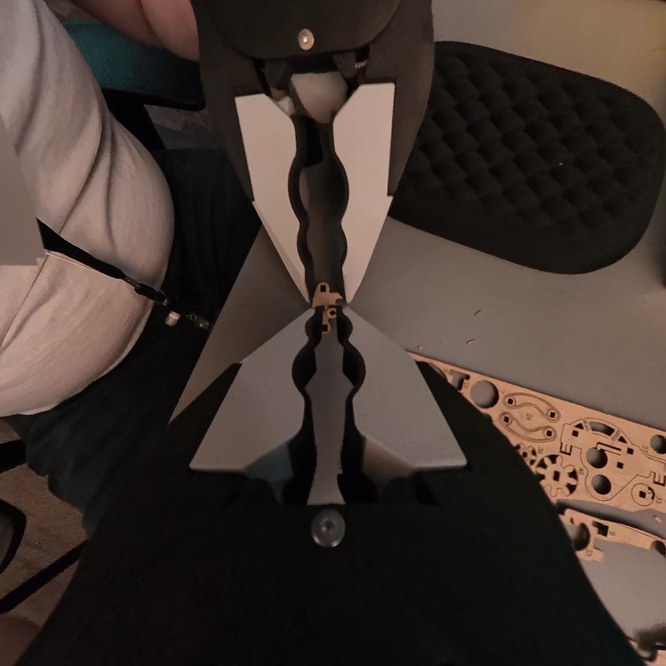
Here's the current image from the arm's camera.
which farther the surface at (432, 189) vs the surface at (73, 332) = surface at (73, 332)
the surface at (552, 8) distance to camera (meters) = 0.20
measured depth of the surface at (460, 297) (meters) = 0.17
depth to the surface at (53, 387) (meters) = 0.25
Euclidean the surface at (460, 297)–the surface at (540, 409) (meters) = 0.08
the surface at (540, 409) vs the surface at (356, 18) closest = surface at (356, 18)
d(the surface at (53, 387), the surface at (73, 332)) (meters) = 0.06
